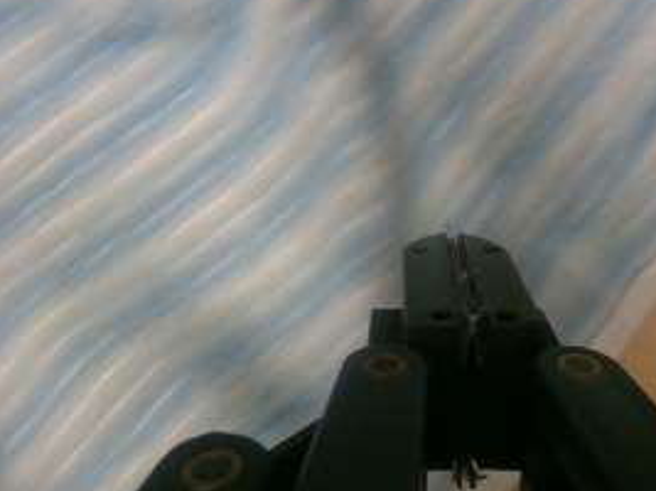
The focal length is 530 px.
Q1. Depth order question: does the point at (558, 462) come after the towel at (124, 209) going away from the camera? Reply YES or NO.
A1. NO

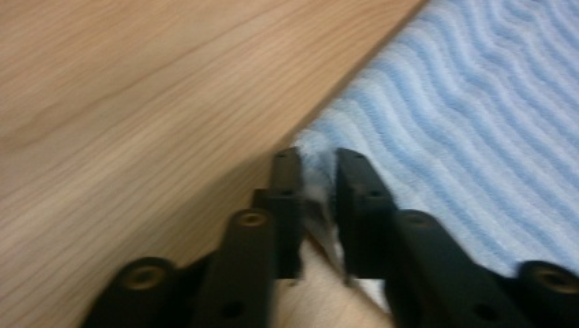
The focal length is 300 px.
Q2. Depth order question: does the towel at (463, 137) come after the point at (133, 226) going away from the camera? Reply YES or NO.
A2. YES

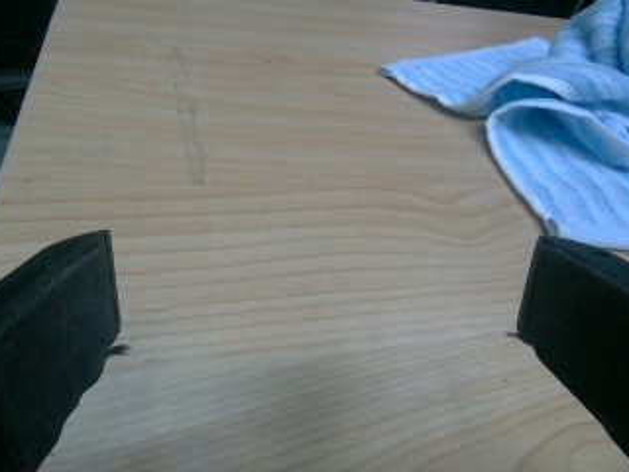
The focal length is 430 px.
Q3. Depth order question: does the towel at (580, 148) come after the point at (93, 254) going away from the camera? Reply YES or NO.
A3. YES

